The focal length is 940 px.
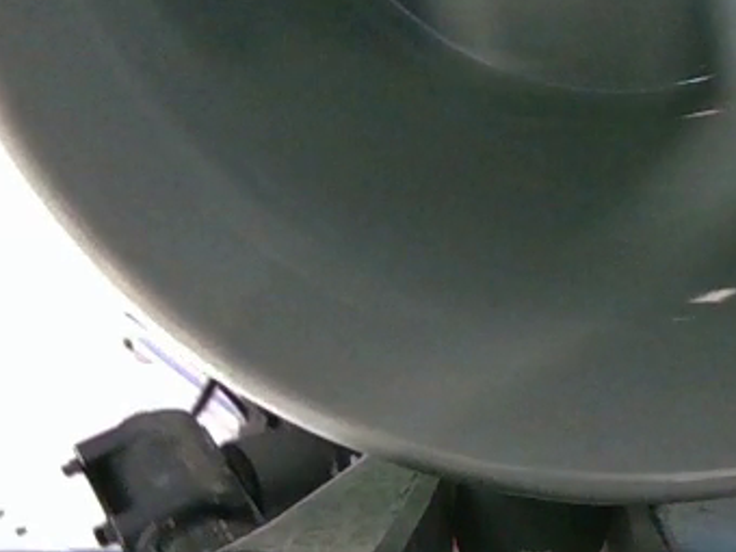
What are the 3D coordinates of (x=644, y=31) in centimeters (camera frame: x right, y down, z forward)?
(3.8, -3.3, 12.3)

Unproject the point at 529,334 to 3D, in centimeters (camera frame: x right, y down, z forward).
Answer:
(1.7, 0.6, 9.7)

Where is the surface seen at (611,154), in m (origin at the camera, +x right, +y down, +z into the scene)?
(0.031, -0.016, 0.117)

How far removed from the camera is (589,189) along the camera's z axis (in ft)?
0.372

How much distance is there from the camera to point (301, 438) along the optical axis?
0.598 meters

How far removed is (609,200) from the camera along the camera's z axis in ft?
0.367

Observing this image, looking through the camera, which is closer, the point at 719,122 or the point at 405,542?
the point at 405,542

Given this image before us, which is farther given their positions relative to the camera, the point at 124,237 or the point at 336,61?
the point at 336,61

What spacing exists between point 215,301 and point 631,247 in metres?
0.047

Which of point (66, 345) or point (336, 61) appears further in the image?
point (66, 345)

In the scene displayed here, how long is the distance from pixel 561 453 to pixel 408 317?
0.075 feet

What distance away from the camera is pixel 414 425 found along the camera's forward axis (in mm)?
87

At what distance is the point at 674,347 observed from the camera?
9.3cm

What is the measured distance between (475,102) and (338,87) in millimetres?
19

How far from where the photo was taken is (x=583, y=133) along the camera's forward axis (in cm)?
12.1

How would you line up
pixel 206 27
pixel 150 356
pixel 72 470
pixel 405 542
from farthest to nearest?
pixel 150 356, pixel 72 470, pixel 206 27, pixel 405 542

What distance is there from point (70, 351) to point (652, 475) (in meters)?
0.807

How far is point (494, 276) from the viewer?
0.104 metres

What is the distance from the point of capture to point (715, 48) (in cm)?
12.0

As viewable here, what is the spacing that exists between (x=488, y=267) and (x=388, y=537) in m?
0.036

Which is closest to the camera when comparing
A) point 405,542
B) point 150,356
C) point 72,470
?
point 405,542

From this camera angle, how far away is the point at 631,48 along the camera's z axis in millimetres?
124
